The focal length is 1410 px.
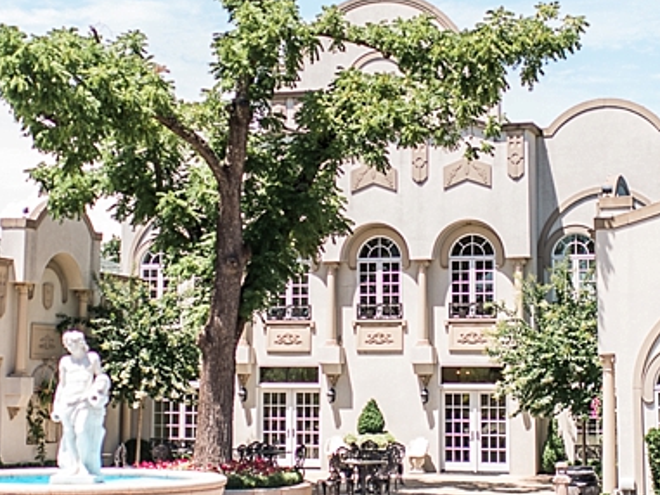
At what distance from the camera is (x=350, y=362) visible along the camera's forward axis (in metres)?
32.6

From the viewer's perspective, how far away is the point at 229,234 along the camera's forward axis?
24283 mm

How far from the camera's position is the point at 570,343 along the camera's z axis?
26753mm

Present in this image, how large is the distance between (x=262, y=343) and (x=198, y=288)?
21.6ft

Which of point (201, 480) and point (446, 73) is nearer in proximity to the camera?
point (201, 480)

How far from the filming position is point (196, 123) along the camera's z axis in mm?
24087

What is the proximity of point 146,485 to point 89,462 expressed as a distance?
1.35m

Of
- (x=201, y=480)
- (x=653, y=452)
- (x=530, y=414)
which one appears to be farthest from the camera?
(x=530, y=414)

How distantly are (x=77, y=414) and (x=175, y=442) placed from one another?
50.9 ft

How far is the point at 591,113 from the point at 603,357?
8751 millimetres

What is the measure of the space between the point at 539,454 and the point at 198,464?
384 inches

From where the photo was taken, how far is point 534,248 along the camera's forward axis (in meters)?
31.6

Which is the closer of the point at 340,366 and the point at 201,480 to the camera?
the point at 201,480

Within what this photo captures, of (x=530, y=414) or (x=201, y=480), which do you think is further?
(x=530, y=414)

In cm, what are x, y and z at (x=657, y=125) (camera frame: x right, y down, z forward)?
(729, -272, 3116)

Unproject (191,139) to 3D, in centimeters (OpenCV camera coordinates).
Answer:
(-233, -182, 2360)

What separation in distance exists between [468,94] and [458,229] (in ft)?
27.6

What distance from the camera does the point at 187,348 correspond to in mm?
31044

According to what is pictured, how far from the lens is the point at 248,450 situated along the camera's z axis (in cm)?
2835

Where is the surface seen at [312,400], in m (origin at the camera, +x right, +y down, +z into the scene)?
(-0.40, 3.56, 33.05)

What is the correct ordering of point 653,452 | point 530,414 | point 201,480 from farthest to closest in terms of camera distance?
point 530,414 > point 653,452 > point 201,480

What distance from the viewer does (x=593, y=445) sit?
1201 inches

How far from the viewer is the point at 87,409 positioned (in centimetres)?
1856
